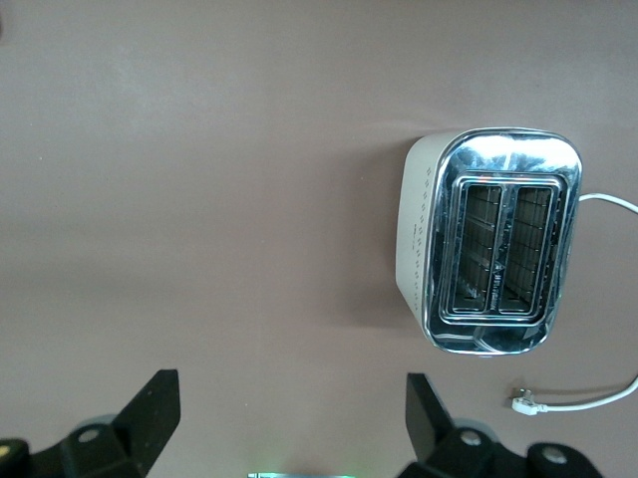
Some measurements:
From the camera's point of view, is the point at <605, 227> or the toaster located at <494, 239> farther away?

The point at <605, 227>.

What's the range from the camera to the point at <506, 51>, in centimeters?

52.6 cm.

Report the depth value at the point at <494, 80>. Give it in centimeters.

53.4 cm.

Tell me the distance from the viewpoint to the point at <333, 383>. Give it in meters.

0.642 m.

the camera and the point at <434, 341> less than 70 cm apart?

Yes.

